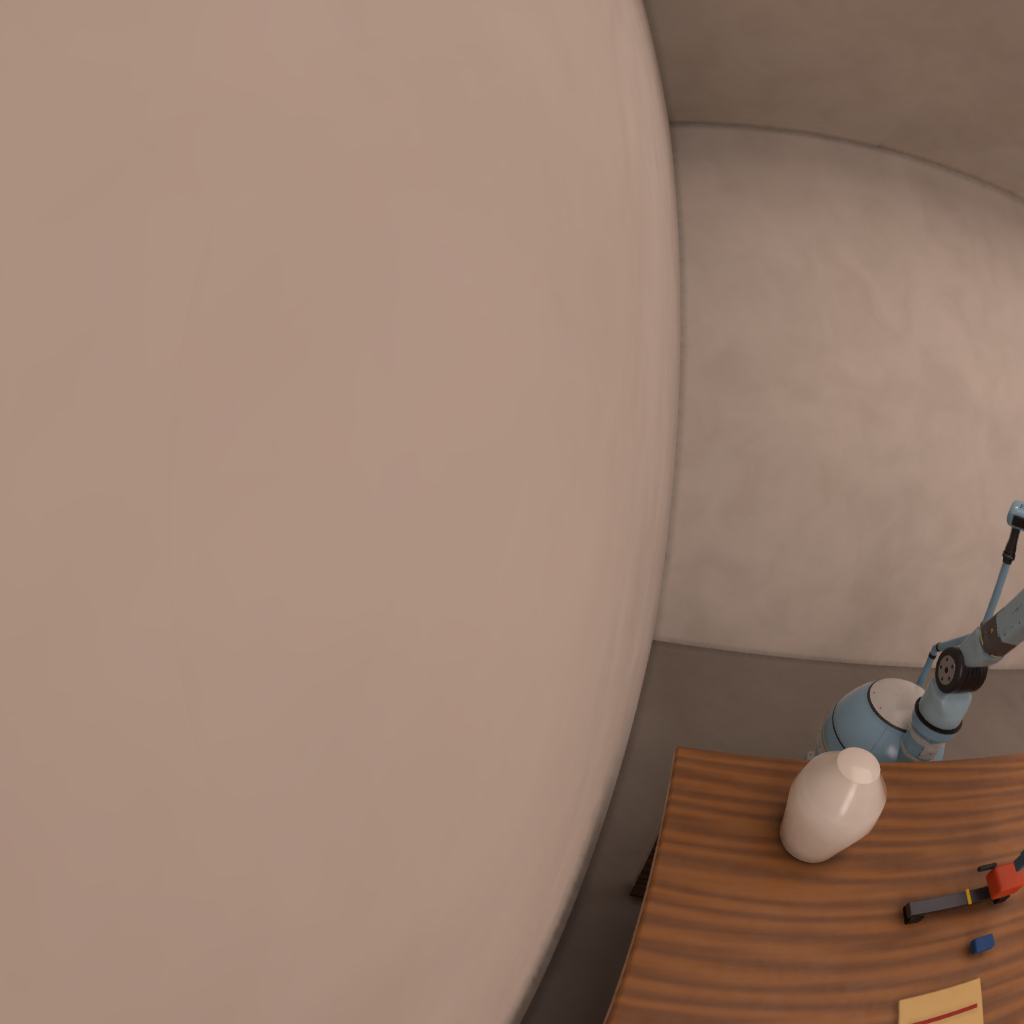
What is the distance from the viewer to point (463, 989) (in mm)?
143

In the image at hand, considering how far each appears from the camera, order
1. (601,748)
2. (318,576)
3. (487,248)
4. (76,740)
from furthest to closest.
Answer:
(601,748)
(487,248)
(318,576)
(76,740)

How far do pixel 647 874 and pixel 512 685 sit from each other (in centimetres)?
148.4

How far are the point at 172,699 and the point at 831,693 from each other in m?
2.958

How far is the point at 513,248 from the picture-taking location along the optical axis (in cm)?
10.8

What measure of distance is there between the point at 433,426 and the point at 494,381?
0.030 metres

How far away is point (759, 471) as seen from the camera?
7.247 ft

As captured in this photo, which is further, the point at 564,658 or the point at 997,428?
the point at 997,428

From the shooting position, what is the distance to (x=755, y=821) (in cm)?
69.1

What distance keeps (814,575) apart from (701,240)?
2061 millimetres

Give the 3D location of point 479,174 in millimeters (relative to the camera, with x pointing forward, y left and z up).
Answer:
(84, 8, 82)

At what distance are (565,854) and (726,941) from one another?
458 mm

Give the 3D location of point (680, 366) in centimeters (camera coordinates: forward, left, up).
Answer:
(222.9, -93.5, 80.7)

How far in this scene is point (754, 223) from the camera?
1.806 meters

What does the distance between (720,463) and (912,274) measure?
1.725m

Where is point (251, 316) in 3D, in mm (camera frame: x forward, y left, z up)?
(43, 31, 24)

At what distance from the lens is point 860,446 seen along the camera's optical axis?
1.918 meters

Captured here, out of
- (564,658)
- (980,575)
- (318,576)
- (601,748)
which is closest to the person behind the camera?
(318,576)

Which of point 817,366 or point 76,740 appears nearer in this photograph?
point 76,740

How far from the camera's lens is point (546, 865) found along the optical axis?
30.4cm

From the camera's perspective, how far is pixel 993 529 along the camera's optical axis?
1585 millimetres

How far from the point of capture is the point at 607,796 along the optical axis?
114.8 centimetres

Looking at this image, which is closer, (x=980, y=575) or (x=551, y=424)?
(x=551, y=424)
